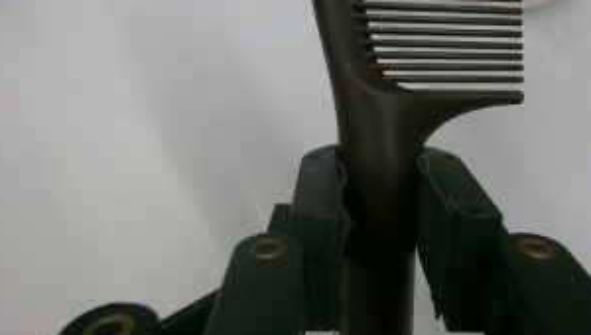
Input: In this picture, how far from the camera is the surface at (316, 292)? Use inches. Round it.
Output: 3in.
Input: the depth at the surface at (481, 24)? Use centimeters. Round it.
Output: 8cm.
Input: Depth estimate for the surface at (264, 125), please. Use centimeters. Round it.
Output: 20cm.
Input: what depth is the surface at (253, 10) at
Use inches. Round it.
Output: 9in.
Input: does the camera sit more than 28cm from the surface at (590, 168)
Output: No.
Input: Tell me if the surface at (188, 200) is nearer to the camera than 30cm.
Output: Yes.
